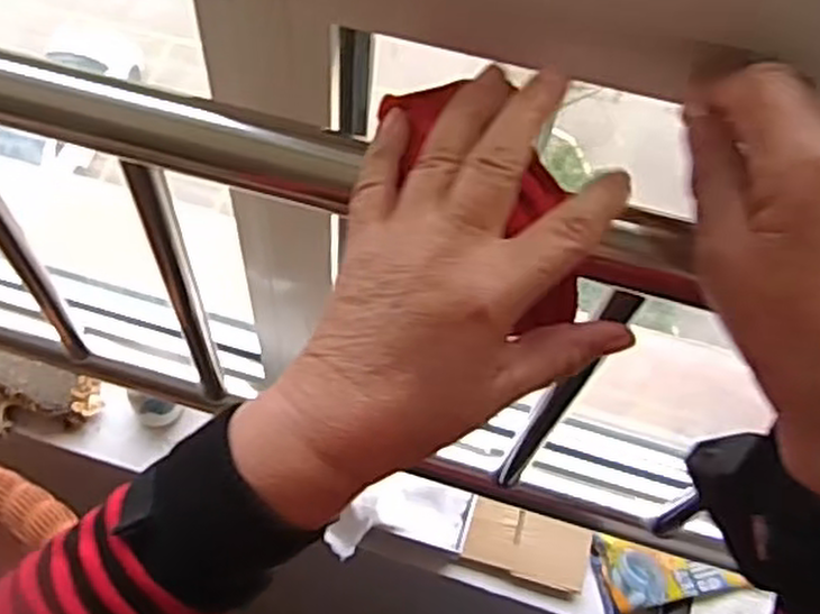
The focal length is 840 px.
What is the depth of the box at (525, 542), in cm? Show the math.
Endpoints: (463, 530), (589, 569)
Real size ≈ 12.9 cm
Apparent size = √((589 − 463)² + (569 − 530)²) = 132 px
Distance from the camera = focal length × real size ÷ apparent size = 840 × 12.9 ÷ 132 = 82.1 cm
